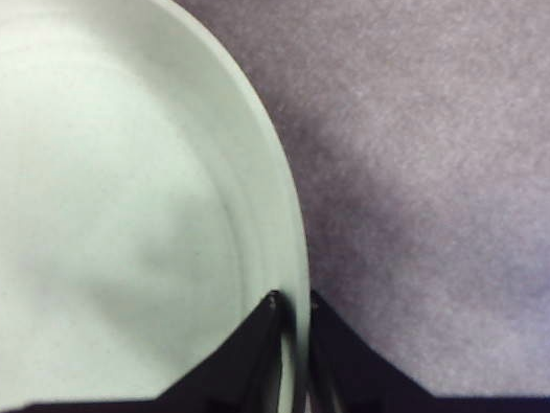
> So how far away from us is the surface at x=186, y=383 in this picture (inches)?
Approximately 3.3 in.
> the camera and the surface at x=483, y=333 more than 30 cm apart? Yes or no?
No
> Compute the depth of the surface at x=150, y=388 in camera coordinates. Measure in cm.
About 16.0 cm from the camera.
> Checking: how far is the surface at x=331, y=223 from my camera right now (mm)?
I'd say 160 mm.
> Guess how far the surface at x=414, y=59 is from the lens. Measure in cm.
Maybe 15.8 cm.
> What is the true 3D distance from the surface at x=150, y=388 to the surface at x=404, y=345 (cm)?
My estimate is 8.6 cm.
